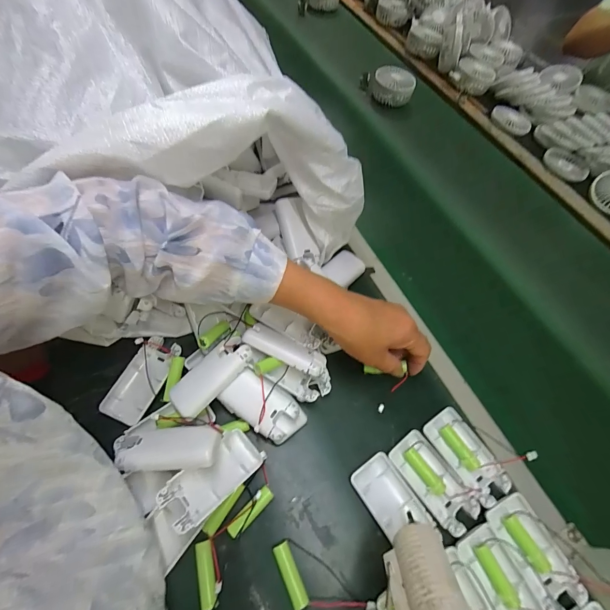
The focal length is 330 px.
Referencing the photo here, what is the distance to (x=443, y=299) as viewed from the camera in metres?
0.459

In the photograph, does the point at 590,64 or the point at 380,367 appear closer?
the point at 380,367

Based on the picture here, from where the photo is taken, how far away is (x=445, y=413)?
0.372 metres

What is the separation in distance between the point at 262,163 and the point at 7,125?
272mm

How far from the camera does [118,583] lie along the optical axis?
0.737 feet

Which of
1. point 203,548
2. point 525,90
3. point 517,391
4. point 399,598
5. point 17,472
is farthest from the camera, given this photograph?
point 525,90

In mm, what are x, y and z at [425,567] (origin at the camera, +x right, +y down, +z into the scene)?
(89, 193, 241)

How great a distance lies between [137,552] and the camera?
24.2 centimetres

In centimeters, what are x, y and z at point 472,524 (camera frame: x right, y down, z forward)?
(16.7, 22.0, 32.8)

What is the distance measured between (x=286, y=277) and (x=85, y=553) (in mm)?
247

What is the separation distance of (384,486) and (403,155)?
0.606m

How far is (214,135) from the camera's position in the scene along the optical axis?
280mm

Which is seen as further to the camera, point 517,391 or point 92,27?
point 517,391

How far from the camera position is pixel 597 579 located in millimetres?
286

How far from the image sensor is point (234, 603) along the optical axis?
288 mm

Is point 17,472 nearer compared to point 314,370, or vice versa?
point 17,472

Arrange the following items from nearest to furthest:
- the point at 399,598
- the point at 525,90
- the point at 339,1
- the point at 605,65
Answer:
1. the point at 399,598
2. the point at 525,90
3. the point at 605,65
4. the point at 339,1

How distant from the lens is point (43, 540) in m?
0.201

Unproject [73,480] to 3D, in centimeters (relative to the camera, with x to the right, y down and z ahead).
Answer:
(-15.3, 11.6, 21.7)

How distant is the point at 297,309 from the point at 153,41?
0.951 feet

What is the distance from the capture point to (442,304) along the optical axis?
0.461 m

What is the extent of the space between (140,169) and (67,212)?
8.0 cm

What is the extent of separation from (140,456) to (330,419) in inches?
7.76
